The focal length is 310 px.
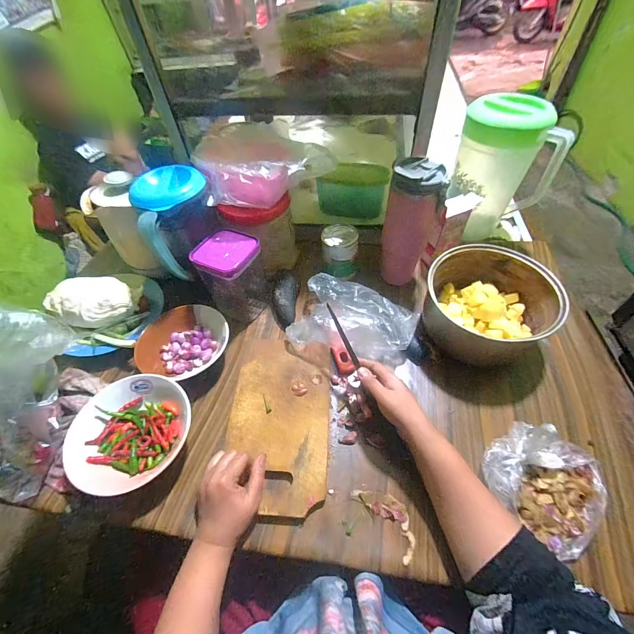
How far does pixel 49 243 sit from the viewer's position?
1549 millimetres

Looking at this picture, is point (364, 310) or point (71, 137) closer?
point (364, 310)

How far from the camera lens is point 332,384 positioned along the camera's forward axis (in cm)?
52.2

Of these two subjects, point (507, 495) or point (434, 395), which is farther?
point (434, 395)

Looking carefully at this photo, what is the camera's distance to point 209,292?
60.0 cm

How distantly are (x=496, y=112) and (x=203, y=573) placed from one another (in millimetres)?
845

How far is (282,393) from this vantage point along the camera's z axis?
50.6 centimetres

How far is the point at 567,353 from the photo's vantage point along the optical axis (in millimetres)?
540

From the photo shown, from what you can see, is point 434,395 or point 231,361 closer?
point 434,395

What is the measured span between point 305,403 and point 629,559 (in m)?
0.453

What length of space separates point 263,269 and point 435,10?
460 millimetres

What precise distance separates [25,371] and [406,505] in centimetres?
55.0

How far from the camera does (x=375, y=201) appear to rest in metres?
0.703

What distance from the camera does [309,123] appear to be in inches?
42.78

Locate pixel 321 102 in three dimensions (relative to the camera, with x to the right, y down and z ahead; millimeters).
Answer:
(7, -373, 534)

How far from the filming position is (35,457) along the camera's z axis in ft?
1.364

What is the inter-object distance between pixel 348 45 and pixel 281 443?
24.13 inches

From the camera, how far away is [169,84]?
0.533 m

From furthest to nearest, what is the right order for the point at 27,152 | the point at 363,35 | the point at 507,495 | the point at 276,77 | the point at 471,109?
the point at 27,152 → the point at 471,109 → the point at 276,77 → the point at 363,35 → the point at 507,495

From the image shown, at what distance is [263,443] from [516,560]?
1.076ft

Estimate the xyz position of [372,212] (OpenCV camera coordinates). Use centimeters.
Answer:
(13.0, -24.4, 71.5)

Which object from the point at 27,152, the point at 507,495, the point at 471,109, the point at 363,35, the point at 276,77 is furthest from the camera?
the point at 27,152

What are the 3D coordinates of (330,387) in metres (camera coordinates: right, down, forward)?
(0.022, 0.120, 0.519)
